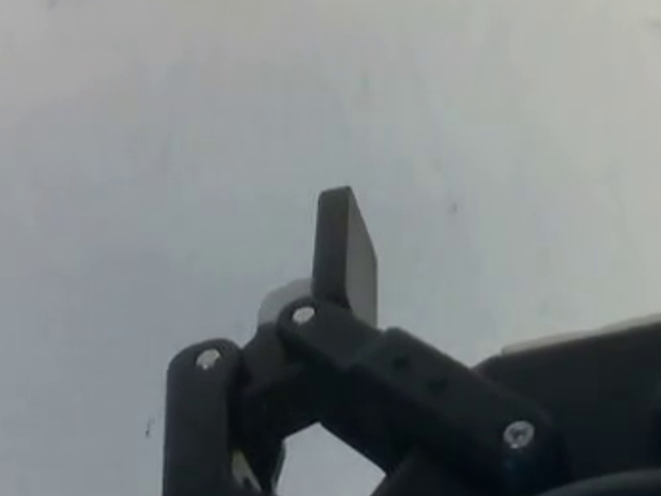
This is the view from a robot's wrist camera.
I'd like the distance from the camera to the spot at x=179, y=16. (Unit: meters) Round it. 0.51 meters
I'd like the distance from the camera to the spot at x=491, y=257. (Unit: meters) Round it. 0.58 meters
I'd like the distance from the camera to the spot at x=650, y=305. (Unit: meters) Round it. 0.60 meters
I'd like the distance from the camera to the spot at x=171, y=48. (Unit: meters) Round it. 0.52 meters
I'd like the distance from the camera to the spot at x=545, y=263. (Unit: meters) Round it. 0.59 meters
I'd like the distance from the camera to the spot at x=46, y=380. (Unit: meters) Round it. 0.63 meters
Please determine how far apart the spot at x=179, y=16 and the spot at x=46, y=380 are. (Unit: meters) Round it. 0.22 meters
